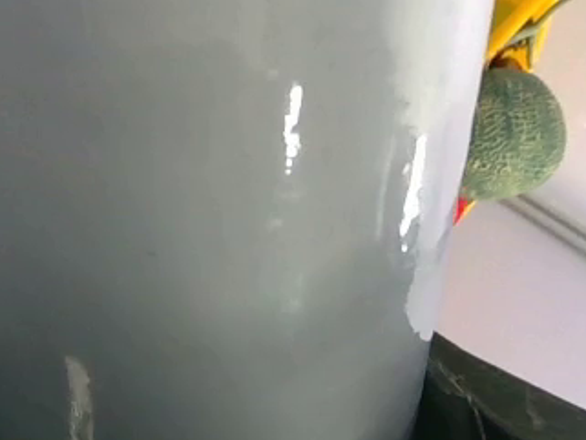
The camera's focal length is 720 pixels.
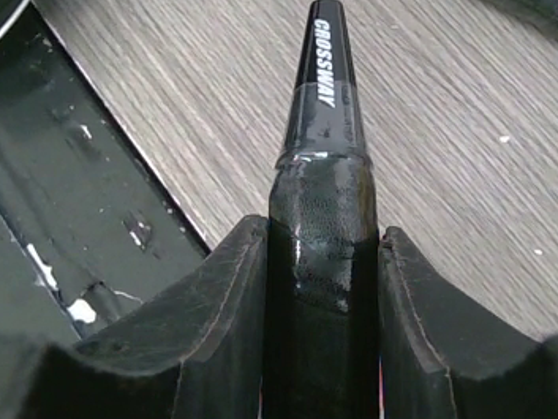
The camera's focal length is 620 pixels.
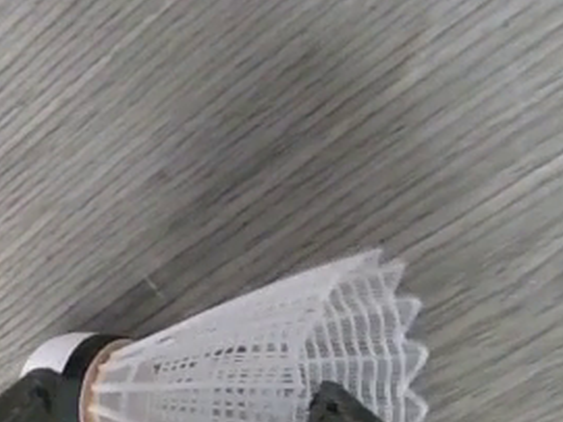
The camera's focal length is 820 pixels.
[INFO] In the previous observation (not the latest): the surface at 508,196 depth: 9.9 inches
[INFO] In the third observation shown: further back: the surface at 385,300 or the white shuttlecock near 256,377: the surface at 385,300
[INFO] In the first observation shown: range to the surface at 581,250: 41.1 inches
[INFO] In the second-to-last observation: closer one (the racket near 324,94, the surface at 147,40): the racket near 324,94
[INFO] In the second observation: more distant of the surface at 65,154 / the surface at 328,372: the surface at 65,154
